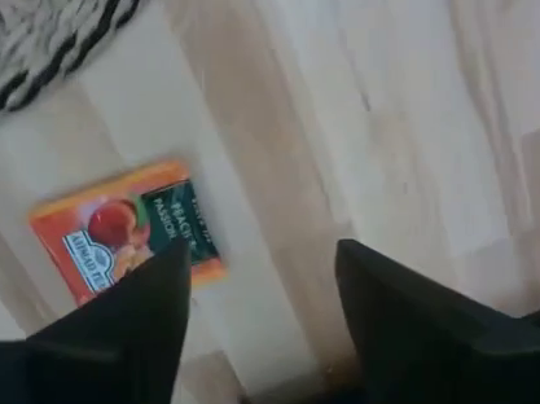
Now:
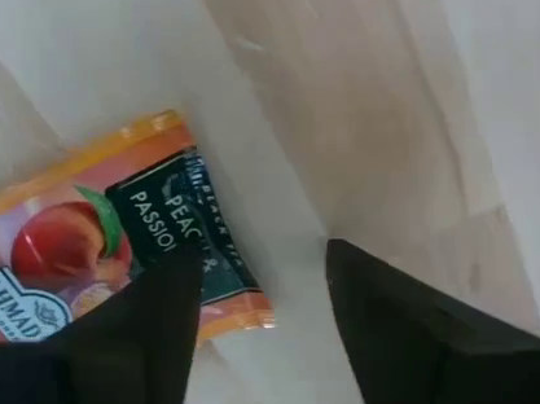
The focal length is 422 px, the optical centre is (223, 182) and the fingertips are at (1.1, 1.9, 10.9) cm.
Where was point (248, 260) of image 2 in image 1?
[214, 239]
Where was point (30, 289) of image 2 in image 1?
[95, 242]
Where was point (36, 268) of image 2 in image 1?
[100, 232]
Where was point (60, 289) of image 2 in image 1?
[110, 245]
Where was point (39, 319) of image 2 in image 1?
[96, 260]
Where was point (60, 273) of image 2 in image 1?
[112, 236]
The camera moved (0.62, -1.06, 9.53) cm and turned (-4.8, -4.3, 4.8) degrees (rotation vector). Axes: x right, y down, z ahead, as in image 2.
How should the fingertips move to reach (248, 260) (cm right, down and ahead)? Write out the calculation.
Match in image 1: (214, 239)
Lens distortion: small
Without the rotation = (214, 239) rotated by (4.8, 4.3, -4.8) degrees = (249, 203)
Shift in y = 203 - 260 = -57 px
Pixels from centre = 203 - 182 = 21 px
Depth = (focal length · move down - pixels from centre · move ahead) / shift = (422 · (-1.06) - 21 · 9.53) / (-57) = (-447.32 - 200.13) / (-57) = -647.45 / (-57) = 11.4 cm
Right of the camera = (x - centre x) · depth / focal length = (248 - 223) · 11.4 / 422 = 0.7 cm
Down from the camera = (y - centre y) · depth / focal length = (260 - 182) · 11.4 / 422 = 2.1 cm
Offset = (right, down, depth) - fingertips = (0.7, 2.1, 11.4) - (1.1, 1.9, 10.9) = (-0.4, 0.2, 0.5) cm
Is that point where the fingertips would close? yes
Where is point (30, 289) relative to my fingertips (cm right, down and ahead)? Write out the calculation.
Match in image 1: (95, 242)
Lens distortion: small
Without the rotation = (95, 242) rotated by (4.8, 4.3, -4.8) degrees = (134, 214)
Shift in x = 134 - 30 = 104 px
Pixels from centre = 134 - 223 = -89 px
Depth = (focal length · move right - pixels from centre · move ahead) / shift = (422 · 0.62 - (-89) · 9.53) / 104 = (261.64 - (-848.17)) / 104 = 1109.81 / 104 = 10.7 cm
Right of the camera = (x - centre x) · depth / focal length = (30 - 223) · 10.7 / 422 = -4.9 cm
Down from the camera = (y - centre y) · depth / focal length = (289 - 182) · 10.7 / 422 = 2.7 cm
Offset = (right, down, depth) - fingertips = (-4.9, 2.7, 10.7) - (1.1, 1.9, 10.9) = (-6.0, 0.8, -0.2) cm
Is that point where the fingertips would close? no
